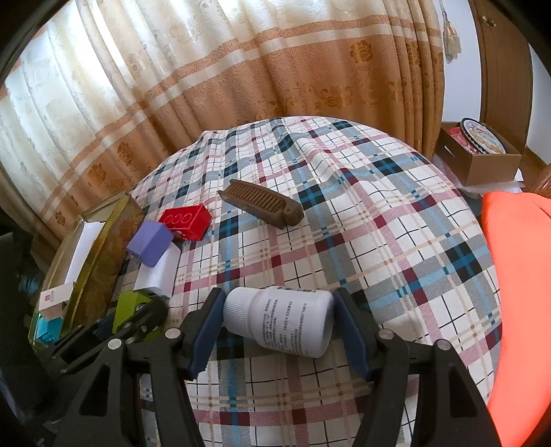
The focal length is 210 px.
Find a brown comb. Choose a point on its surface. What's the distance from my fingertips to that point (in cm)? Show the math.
Where the fingertips would meet: pixel (279, 295), depth ≈ 12.9 cm
Brown comb: pixel (268, 205), depth ≈ 17.5 cm
Forward = object depth − fingertip depth = 17.5 − 12.9 = 4.6 cm
Right of the fingertips ≈ -0.8 cm
Down from the fingertips ≈ -6.2 cm
Distance = √(forward² + right² + down²) = √(4.6² + (-0.8)² + (-6.2)²) = 7.8 cm
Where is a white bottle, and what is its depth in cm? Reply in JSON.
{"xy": [284, 318], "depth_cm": 9.2}
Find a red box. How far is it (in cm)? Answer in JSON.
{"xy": [190, 222], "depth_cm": 19.2}
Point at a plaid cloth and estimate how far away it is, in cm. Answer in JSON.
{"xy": [387, 230], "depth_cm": 13.1}
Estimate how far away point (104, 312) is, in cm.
17.8
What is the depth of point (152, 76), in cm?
35.8
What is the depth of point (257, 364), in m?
0.110
